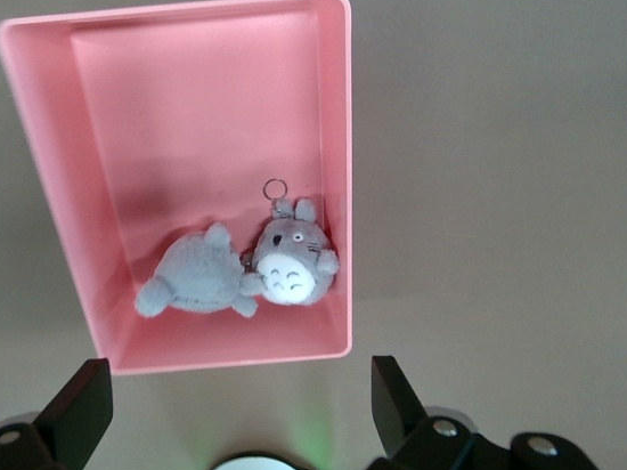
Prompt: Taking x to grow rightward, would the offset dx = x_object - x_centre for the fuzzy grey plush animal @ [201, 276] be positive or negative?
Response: Negative

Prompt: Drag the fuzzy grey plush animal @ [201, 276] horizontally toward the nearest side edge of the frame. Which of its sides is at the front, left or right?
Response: Left

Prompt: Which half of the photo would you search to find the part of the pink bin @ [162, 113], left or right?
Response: Left

